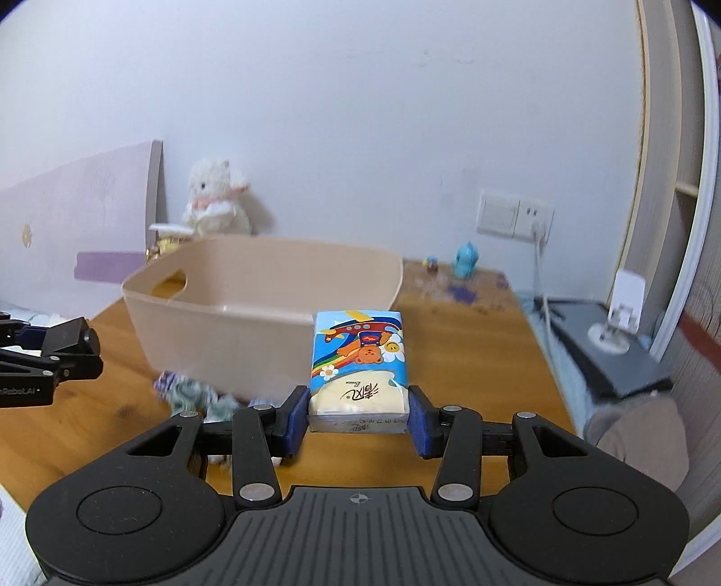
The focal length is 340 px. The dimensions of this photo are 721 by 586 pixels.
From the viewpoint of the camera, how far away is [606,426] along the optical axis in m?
0.40

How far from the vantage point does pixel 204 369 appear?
30.7 centimetres

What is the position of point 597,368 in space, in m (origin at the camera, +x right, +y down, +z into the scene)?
(0.414, 0.091, 0.479)

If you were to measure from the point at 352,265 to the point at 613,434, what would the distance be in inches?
18.50

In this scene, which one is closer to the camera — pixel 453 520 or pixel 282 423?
pixel 453 520

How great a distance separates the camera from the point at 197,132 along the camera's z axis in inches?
26.24

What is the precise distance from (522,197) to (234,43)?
29.55 inches

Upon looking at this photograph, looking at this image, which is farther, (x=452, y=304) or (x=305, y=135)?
(x=305, y=135)

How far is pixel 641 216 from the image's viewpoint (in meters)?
0.57

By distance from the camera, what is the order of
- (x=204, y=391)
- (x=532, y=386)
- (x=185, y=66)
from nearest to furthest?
(x=204, y=391), (x=532, y=386), (x=185, y=66)

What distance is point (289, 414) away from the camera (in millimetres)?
106

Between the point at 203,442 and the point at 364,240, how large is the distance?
2.297 feet

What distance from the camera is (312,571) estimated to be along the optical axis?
0.04 m

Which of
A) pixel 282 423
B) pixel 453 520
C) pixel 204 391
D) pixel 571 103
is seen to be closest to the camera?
pixel 453 520

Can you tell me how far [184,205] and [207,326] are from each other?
663 millimetres

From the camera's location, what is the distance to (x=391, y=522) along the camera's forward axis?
0.05 metres

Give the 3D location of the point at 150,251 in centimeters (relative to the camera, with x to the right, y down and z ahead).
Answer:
(-43.0, -13.4, 58.6)

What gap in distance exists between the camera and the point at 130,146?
0.66 meters

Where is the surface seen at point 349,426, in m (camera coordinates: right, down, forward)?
(-0.004, 0.045, 0.132)

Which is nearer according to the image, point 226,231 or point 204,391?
point 204,391

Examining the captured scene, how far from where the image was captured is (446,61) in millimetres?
528

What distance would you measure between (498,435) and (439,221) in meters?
0.67

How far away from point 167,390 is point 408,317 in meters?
0.36
